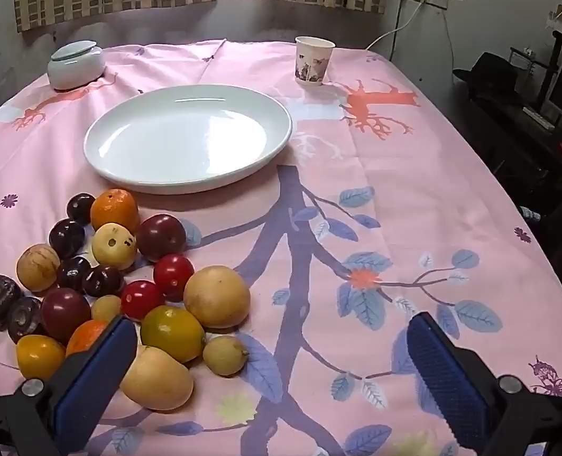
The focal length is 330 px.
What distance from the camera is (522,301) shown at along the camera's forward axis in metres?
0.234

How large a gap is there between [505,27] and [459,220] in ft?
4.647

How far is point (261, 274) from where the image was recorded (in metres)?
0.259

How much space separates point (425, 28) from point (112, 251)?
4.620 feet

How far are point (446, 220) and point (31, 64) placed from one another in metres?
1.737

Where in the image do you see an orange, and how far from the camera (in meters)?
(86, 334), 0.170 meters

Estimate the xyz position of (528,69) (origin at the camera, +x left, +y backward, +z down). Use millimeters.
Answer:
(-1080, -973, -680)

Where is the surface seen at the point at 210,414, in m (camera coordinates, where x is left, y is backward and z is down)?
(0.042, -0.169, 0.112)

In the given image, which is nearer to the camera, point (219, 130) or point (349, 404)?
point (349, 404)

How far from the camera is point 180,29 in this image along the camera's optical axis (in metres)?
1.091

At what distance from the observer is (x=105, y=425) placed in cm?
14.3

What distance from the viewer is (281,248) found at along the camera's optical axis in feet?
0.921

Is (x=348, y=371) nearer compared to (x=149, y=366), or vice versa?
(x=149, y=366)

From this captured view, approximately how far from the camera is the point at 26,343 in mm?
158

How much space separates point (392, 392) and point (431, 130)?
397 millimetres

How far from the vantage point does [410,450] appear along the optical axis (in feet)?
0.491

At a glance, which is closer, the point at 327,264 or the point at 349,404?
the point at 349,404

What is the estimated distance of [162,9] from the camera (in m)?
1.026
